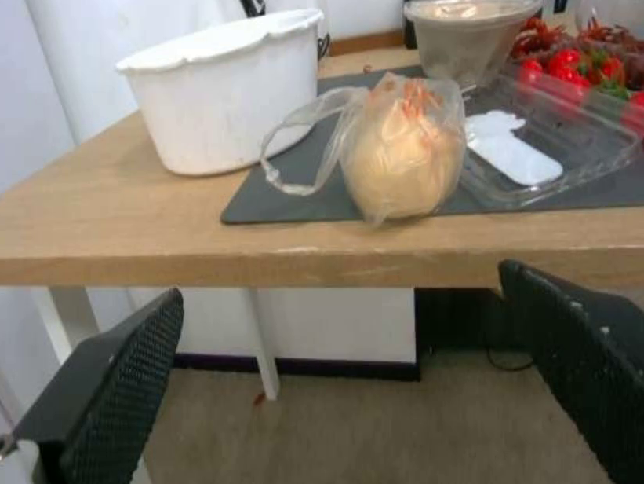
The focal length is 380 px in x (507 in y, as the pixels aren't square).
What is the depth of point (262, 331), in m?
1.132
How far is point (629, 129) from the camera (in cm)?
26.0
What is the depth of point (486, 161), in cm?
29.8
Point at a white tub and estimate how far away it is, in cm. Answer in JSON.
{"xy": [216, 87], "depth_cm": 34.6}
